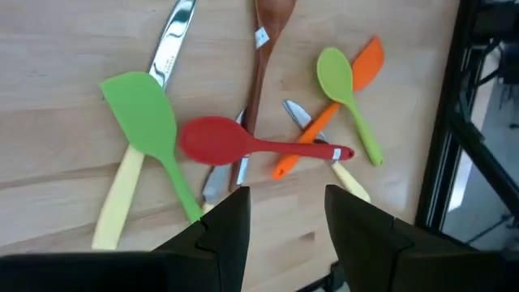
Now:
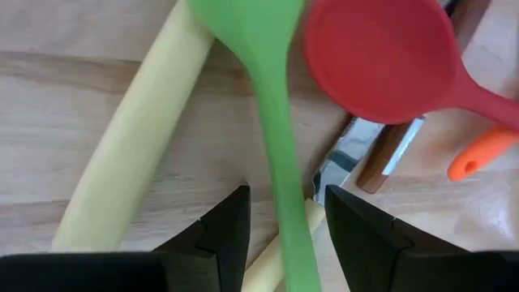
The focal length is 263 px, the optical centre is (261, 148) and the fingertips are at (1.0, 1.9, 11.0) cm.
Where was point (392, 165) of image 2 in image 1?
[240, 179]
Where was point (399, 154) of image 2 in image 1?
[241, 174]
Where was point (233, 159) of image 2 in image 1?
[161, 192]
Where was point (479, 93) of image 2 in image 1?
[262, 143]
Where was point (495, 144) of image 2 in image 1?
[289, 160]
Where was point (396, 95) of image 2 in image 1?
[224, 152]
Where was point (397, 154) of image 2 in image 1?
[241, 174]
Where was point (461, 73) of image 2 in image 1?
[247, 140]
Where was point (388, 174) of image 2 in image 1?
[240, 183]
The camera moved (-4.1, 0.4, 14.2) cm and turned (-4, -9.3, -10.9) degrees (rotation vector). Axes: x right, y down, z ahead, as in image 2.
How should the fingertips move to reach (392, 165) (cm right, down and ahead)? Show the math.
Same point in image 1: (240, 179)
Lens distortion: small
With the camera's turn undone = (240, 179) rotated by (4, 9.3, 10.9) degrees = (279, 160)
Shift in x = 279 − 392 = -113 px
Pixels from centre = 279 − 261 = 18 px
Depth = (focal length × move right − pixels from centre × move ahead) ÷ shift = (263 × (-4.1) − 18 × 14.2) ÷ (-113) = (-1078.3 − 255.6) ÷ (-113) = -1333.9 ÷ (-113) = 11.8 cm
Right of the camera = (x − centre x) × depth ÷ focal length = (392 − 261) × 11.8 ÷ 263 = 5.9 cm
Down from the camera = (y − centre y) × depth ÷ focal length = (165 − 148) × 11.8 ÷ 263 = 0.8 cm
Offset = (right, down, depth) − fingertips = (5.9, 0.8, 11.8) − (1.0, 1.9, 11.0) = (4.9, -1.1, 0.8) cm
Between the fingers? maybe
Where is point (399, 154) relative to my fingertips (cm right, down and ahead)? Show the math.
Same point in image 1: (241, 174)
Lens distortion: small
With the camera's turn undone = (241, 174) rotated by (4, 9.3, 10.9) degrees = (281, 155)
Shift in x = 281 − 399 = -118 px
Pixels from centre = 281 − 261 = 20 px
Depth = (focal length × move right − pixels from centre × move ahead) ÷ shift = (263 × (-4.1) − 20 × 14.2) ÷ (-118) = (-1078.3 − 284) ÷ (-118) = -1362.3 ÷ (-118) = 11.5 cm
Right of the camera = (x − centre x) × depth ÷ focal length = (399 − 261) × 11.5 ÷ 263 = 6.0 cm
Down from the camera = (y − centre y) × depth ÷ focal length = (154 − 148) × 11.5 ÷ 263 = 0.3 cm
Offset = (right, down, depth) − fingertips = (6.0, 0.3, 11.5) − (1.0, 1.9, 11.0) = (5.0, -1.6, 0.5) cm
Between the fingers? no
